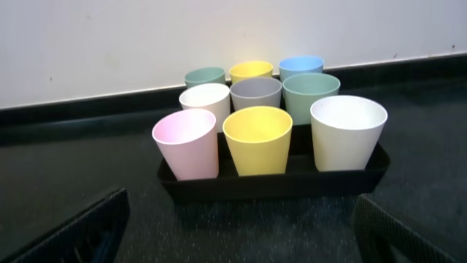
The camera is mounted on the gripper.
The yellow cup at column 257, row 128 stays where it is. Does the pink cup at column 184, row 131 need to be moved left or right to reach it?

right

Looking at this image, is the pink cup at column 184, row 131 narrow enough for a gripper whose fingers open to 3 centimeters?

nope

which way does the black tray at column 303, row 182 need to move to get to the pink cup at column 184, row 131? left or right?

left

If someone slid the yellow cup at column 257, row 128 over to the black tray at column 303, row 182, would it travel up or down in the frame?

down

